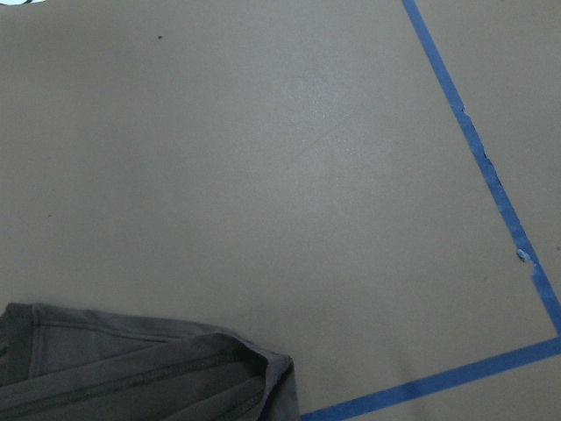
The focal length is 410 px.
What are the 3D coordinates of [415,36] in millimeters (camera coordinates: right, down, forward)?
(112, -145, 340)

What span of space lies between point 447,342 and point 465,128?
0.159 meters

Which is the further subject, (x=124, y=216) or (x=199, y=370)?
(x=124, y=216)

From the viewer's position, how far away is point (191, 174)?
0.314 metres

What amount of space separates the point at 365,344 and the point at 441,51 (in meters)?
0.241

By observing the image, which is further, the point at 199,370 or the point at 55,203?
the point at 55,203

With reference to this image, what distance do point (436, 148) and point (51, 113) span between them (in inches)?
12.35

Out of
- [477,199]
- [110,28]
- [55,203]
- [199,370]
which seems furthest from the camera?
[110,28]

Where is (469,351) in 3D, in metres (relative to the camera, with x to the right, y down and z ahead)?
(0.121, 0.092, 0.262)

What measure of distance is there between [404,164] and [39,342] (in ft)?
0.952

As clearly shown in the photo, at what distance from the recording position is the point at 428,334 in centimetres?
26.7

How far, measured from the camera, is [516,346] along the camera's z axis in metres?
0.261

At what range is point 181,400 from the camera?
0.861ft

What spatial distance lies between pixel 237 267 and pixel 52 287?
5.31 inches

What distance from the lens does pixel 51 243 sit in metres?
0.303

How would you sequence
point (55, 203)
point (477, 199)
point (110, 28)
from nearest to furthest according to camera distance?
point (477, 199)
point (55, 203)
point (110, 28)

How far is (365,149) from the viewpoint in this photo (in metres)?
0.311

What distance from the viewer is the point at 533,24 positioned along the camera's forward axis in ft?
1.104

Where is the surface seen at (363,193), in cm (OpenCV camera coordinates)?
(6.0, -1.2, 30.0)

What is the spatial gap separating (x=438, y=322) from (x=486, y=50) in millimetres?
223

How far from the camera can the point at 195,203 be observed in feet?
1.004

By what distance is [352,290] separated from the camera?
279mm

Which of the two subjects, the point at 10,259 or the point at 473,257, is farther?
the point at 10,259
